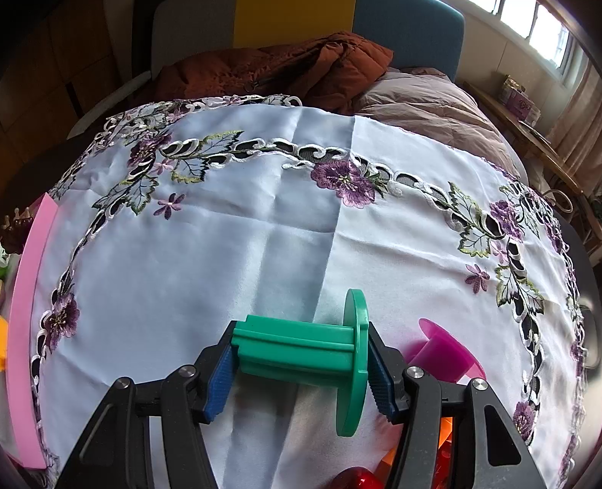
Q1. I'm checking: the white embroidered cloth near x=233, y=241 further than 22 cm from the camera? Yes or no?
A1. no

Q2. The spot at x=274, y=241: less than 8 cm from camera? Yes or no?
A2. no

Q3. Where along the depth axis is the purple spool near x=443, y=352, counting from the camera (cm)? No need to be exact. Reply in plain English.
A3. The z-distance from the camera to the purple spool near x=443, y=352 is 9 cm.

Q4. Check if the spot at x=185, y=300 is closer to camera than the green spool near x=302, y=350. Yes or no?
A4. no

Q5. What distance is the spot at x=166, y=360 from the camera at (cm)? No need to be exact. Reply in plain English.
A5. The spot at x=166, y=360 has a depth from the camera of 11 cm.

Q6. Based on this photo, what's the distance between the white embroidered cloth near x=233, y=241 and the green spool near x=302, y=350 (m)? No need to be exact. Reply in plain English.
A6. A straight line from the white embroidered cloth near x=233, y=241 to the green spool near x=302, y=350 would be 0.09 m long.

